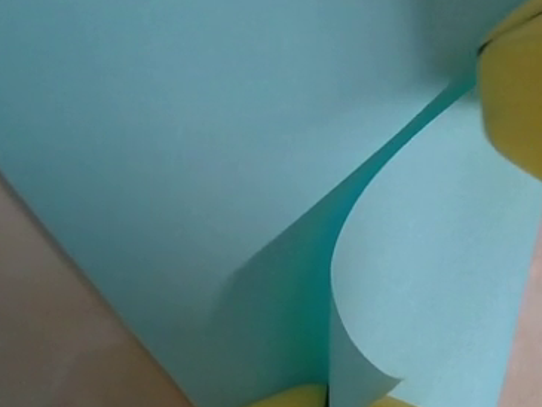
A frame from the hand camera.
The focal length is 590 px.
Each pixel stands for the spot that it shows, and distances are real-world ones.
Prompt: Next, the distance between the spot at (364, 226) and the spot at (360, 242). Reply in plain English.
Response: Roughly 0.3 cm in a straight line.

Prompt: How far away from the viewer does the spot at (116, 39) sit? Reply in plain English.
Response: Approximately 7.2 cm.

Prompt: Depth of the spot at (115, 401) from the viewer? Reply in plain English.
Response: About 7.9 cm.

Prompt: Estimate depth: the spot at (364, 226). Reply in plain English.
Response: 9.0 cm.

